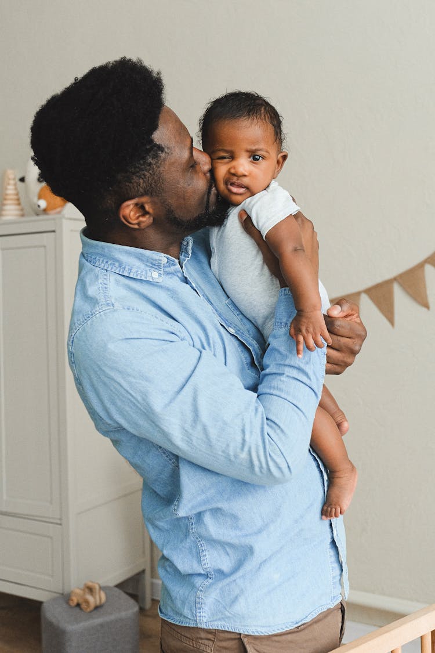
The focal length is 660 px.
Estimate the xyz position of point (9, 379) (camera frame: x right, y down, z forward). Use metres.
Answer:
(-0.79, 0.20, 2.52)

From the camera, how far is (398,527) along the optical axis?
225 centimetres

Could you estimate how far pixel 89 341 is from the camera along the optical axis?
2.69 feet

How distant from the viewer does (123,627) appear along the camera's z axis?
2.20 metres

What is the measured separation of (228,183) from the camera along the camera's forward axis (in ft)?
3.55

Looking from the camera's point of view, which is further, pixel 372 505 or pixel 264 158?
pixel 372 505

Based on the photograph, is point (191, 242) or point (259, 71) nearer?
point (191, 242)

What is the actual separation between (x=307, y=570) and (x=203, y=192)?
0.54 meters

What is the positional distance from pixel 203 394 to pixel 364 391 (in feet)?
5.25

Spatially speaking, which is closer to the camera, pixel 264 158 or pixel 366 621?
pixel 264 158

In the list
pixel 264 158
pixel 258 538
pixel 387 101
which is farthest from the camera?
pixel 387 101

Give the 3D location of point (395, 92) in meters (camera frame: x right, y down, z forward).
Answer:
(0.59, -0.77, 2.19)

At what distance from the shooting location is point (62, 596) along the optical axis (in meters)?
2.33

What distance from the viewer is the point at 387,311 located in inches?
88.1

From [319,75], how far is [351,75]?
12cm

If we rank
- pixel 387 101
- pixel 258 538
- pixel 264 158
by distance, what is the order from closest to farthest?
1. pixel 258 538
2. pixel 264 158
3. pixel 387 101

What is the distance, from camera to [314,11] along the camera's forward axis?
2.31m

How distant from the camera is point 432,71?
6.98 ft

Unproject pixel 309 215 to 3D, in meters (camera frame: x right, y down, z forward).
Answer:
(0.33, -0.40, 2.36)

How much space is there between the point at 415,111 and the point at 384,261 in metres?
0.50

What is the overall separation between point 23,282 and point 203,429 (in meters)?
1.84

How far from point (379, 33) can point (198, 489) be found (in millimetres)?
1879

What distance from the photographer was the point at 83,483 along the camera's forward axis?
7.97 feet
